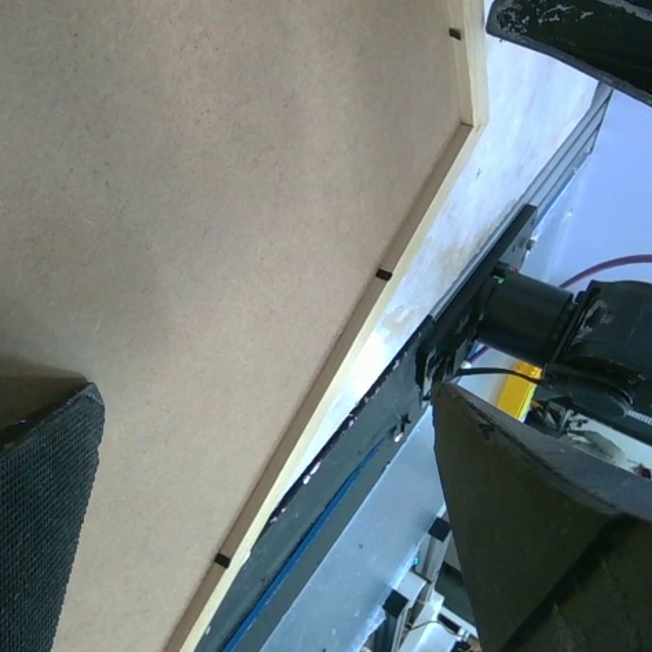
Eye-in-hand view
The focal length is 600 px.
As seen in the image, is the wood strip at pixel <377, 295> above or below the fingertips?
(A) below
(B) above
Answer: B
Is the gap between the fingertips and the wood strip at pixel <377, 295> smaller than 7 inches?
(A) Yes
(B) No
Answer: A
